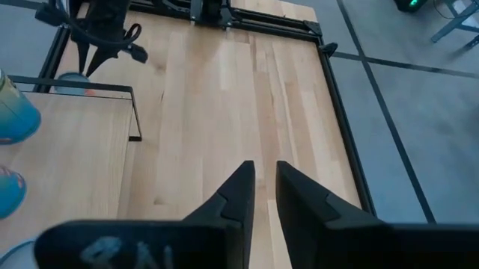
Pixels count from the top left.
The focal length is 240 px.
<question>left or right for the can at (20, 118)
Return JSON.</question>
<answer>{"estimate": "left"}</answer>
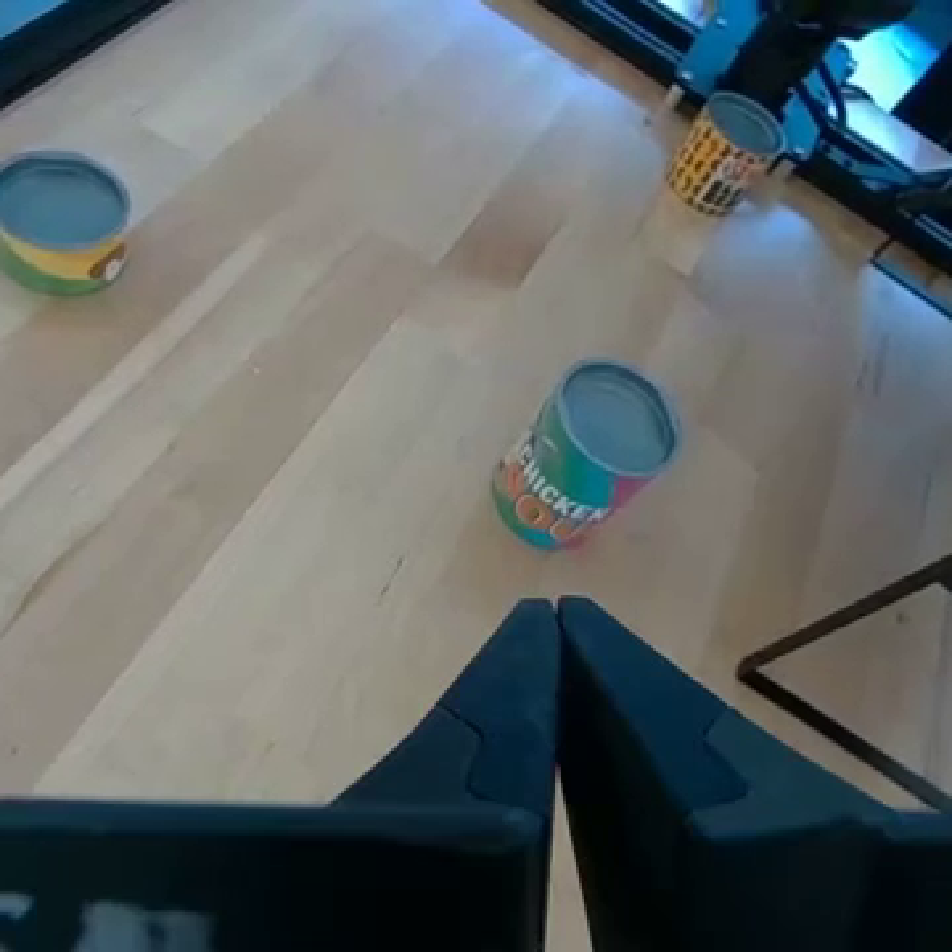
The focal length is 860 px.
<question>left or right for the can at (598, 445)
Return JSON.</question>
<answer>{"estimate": "right"}</answer>
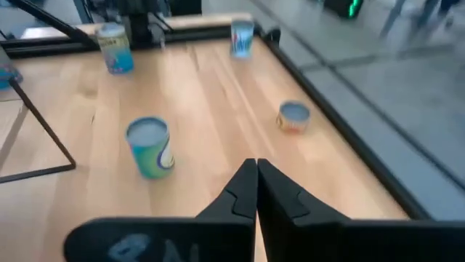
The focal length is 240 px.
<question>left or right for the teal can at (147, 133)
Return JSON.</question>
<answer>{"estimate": "left"}</answer>
